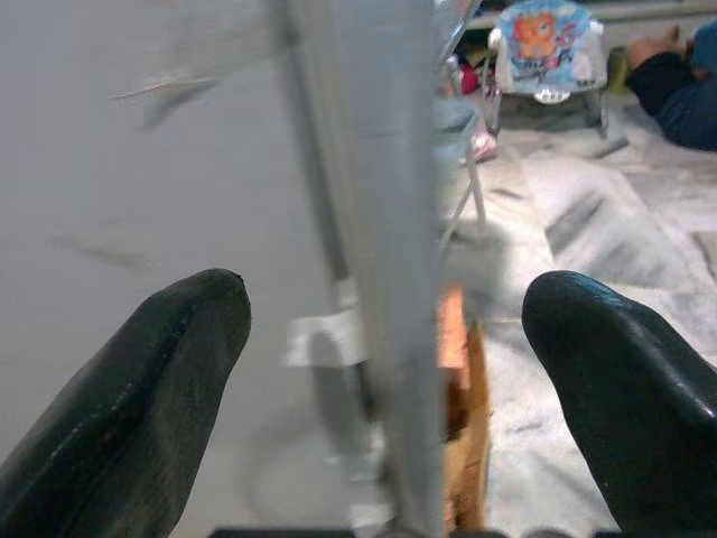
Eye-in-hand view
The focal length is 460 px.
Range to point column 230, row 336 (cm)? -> 9.2 centimeters
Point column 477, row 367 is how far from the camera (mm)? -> 927 millimeters
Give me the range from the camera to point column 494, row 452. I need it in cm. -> 84.7 centimeters
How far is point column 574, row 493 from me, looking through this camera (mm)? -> 789 millimeters
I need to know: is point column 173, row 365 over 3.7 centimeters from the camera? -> yes
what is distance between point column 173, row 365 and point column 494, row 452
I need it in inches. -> 35.1 inches
